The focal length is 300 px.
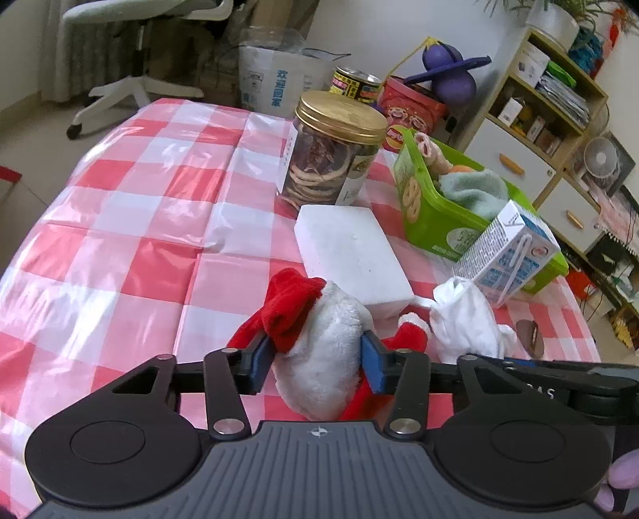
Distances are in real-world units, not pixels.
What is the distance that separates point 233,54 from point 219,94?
0.191 meters

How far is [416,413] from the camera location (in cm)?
6.4

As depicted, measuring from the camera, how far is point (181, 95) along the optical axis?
0.938 m

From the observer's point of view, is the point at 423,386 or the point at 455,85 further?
the point at 455,85

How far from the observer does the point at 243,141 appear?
0.338 metres

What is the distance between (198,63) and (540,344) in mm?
1448

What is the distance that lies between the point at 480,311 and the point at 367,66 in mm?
1240

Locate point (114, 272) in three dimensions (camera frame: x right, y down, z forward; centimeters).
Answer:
(-14.9, 0.2, 18.1)

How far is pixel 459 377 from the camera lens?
0.275 ft

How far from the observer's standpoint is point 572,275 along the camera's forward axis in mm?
1019

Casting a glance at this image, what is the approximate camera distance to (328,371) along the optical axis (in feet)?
0.427

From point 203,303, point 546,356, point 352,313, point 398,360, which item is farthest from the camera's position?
point 546,356

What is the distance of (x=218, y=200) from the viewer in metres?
0.259

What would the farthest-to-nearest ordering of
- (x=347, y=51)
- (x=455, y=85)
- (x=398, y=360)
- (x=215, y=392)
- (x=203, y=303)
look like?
(x=347, y=51) > (x=455, y=85) > (x=203, y=303) > (x=398, y=360) > (x=215, y=392)

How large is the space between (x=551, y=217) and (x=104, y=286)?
133.0cm

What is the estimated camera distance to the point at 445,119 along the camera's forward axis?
3.442 ft

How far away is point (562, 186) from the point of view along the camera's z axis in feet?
2.685

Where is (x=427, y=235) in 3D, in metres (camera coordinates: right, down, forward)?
(0.111, -0.035, 0.291)

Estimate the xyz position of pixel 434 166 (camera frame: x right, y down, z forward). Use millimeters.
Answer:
(152, -136, 356)

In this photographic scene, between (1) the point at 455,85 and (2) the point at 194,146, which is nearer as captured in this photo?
(2) the point at 194,146

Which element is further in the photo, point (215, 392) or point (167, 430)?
point (215, 392)

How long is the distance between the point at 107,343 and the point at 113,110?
1.182m

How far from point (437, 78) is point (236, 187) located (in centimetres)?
93.9
